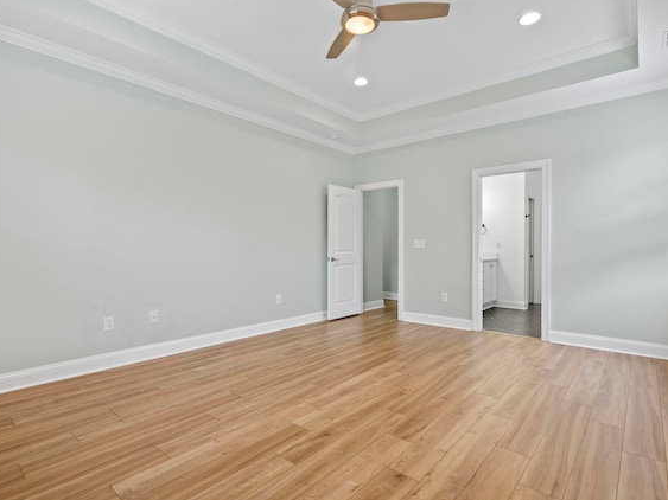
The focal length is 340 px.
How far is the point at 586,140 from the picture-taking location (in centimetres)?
373

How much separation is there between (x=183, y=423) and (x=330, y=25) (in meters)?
3.40

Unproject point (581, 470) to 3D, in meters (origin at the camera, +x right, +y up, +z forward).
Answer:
(1.25, -1.11, 1.69)

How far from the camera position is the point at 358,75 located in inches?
156

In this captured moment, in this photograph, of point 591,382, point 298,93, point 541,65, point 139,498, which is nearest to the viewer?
point 139,498

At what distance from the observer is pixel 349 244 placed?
18.4 ft

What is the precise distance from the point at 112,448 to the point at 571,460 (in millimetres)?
2519

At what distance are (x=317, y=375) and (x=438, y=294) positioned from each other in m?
2.56

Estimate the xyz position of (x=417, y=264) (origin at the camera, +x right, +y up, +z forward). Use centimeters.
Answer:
(127, -22, 516)

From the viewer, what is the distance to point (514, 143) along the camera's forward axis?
424 centimetres

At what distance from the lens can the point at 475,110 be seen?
13.6ft

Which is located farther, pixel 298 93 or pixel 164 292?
pixel 298 93

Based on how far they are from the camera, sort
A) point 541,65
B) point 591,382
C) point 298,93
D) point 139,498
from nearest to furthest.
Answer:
point 139,498, point 591,382, point 541,65, point 298,93

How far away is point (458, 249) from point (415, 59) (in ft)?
8.12

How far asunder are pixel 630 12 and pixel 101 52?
4.49 meters

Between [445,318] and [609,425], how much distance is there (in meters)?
2.76

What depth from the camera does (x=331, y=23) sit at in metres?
3.04

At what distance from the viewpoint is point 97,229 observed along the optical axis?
126 inches

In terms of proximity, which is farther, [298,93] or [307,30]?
[298,93]

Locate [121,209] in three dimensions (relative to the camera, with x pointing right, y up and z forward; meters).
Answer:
(-2.04, 0.40, 3.35)

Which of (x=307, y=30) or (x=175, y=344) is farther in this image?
(x=175, y=344)

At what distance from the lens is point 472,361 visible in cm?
333

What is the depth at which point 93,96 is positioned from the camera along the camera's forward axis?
317cm
